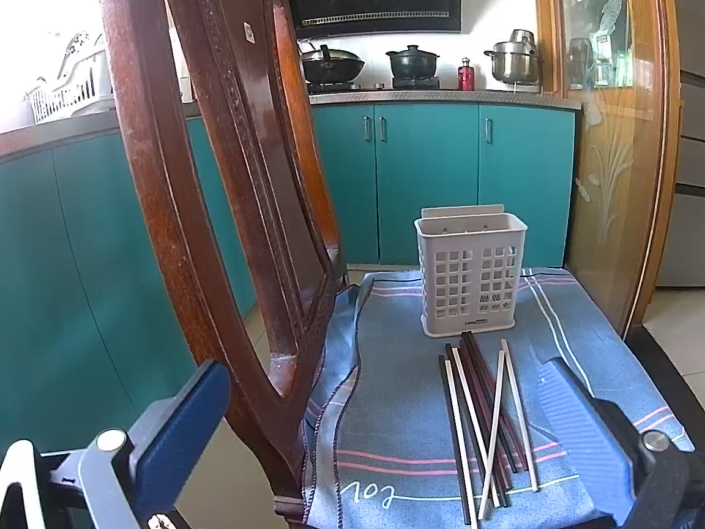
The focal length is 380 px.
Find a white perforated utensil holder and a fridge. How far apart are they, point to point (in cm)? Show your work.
White perforated utensil holder: at (471, 250), depth ≈ 47.8 cm
Fridge: at (696, 217), depth ≈ 125.3 cm
Gap in the image plane ≈ 131.3 cm
Depth gap = 125.3 - 47.8 = 77.5 cm
Total distance = √(gap in the image plane² + depth gap²) = √(131.3² + 77.5²) = 152.5 cm
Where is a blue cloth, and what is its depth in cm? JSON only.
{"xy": [379, 468], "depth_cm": 31.6}
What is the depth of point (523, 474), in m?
0.299
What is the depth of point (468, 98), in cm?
137.7
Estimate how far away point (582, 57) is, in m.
1.271
